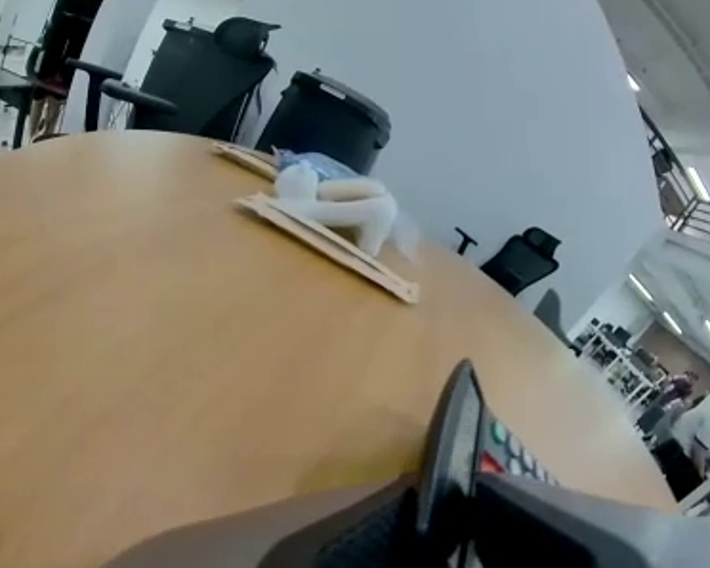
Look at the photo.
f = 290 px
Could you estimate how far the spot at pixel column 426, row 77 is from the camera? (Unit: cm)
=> 175.3 cm.
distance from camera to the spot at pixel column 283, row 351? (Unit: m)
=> 0.163 m.
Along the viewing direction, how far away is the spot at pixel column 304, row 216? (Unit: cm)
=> 33.9 cm.
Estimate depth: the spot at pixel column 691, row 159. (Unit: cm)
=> 330.2 cm.
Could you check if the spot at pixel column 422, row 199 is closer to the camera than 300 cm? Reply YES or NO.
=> YES.
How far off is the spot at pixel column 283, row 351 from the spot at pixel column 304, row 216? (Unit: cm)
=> 20.9 cm.
